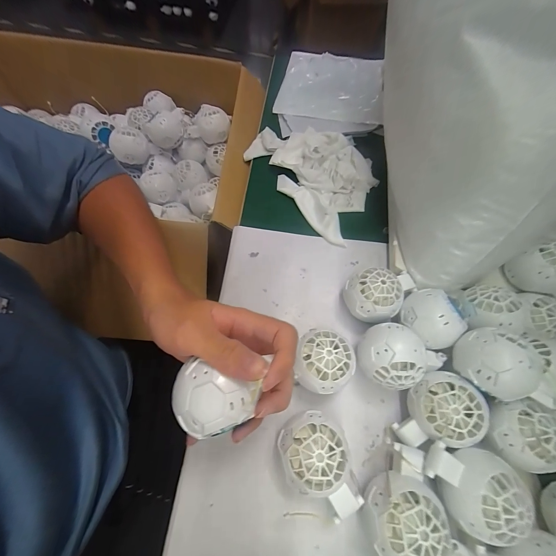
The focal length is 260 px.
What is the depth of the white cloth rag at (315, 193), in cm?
41.1
